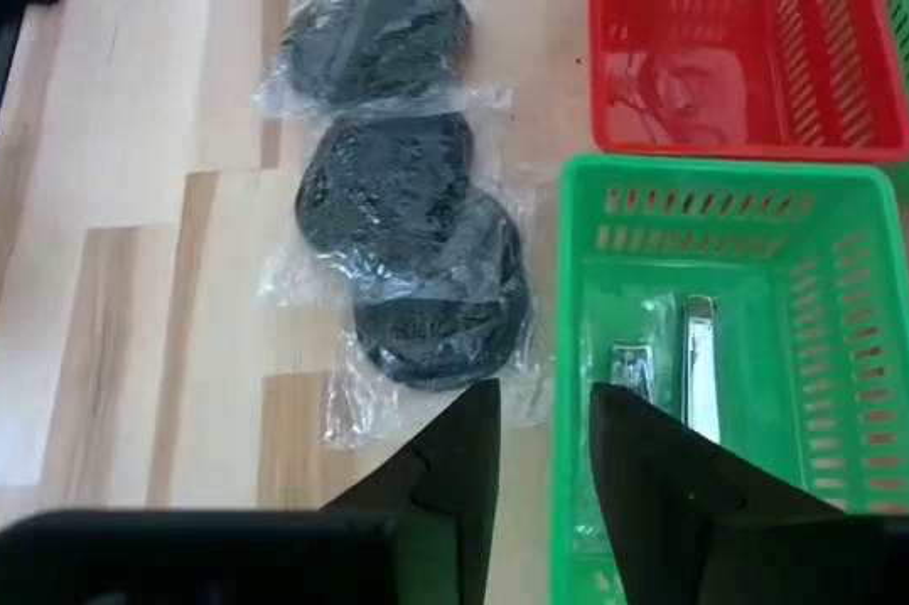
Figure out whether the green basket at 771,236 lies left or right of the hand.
right
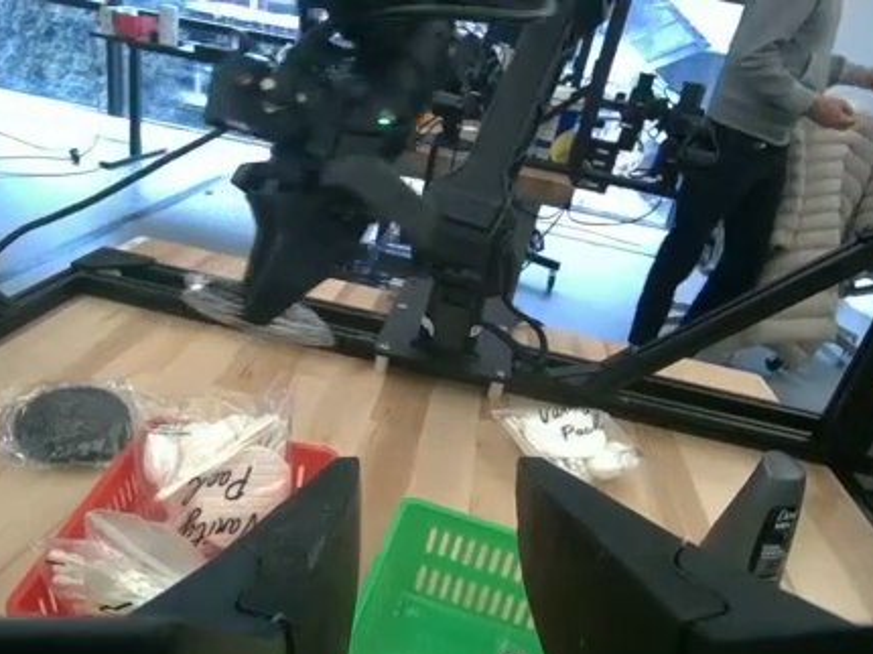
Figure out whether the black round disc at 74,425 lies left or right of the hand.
left
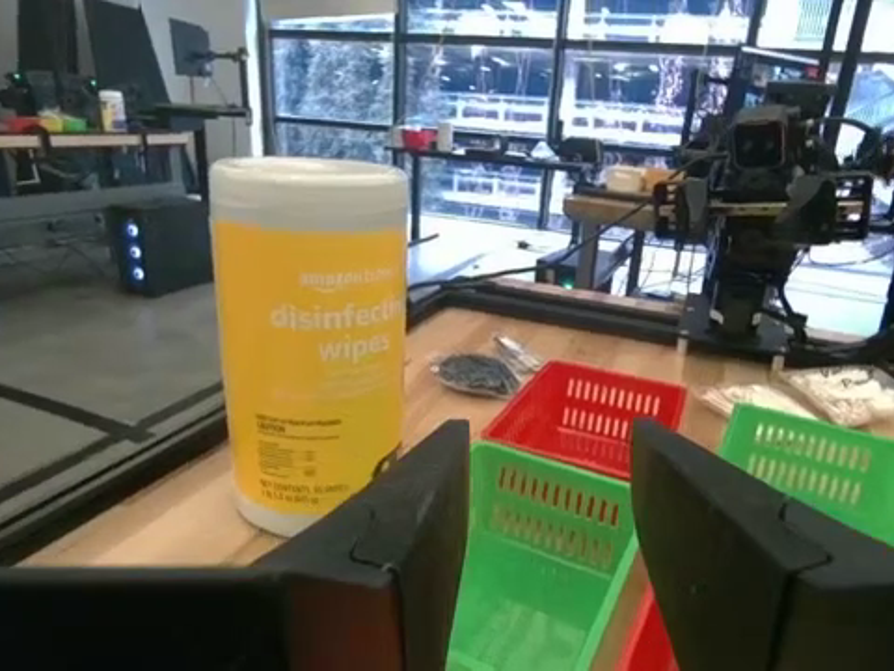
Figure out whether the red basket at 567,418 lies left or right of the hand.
right
